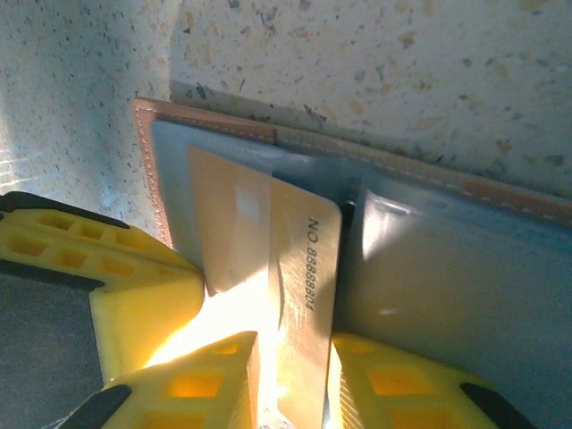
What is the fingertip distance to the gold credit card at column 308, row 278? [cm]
About 2.0 cm.
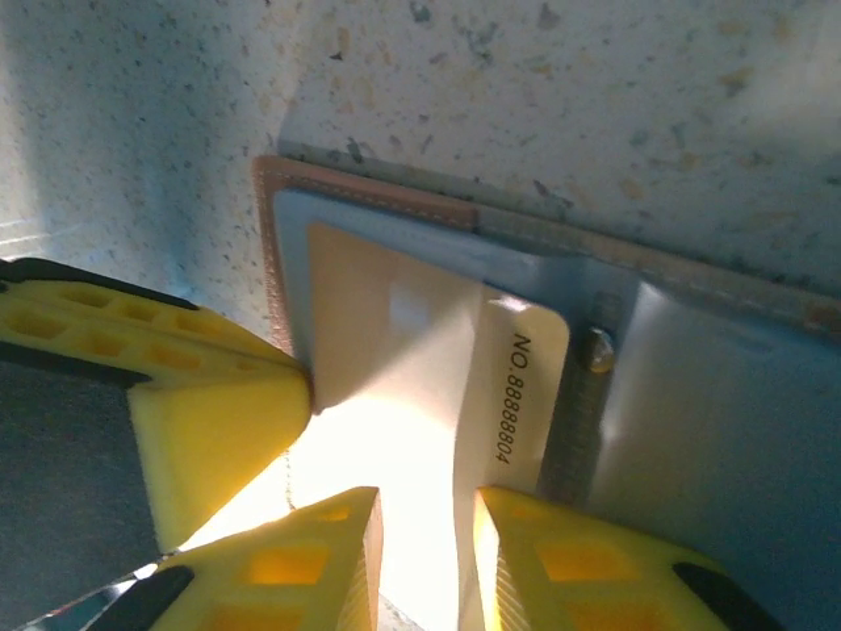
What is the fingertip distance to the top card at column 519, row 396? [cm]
About 3.1 cm.
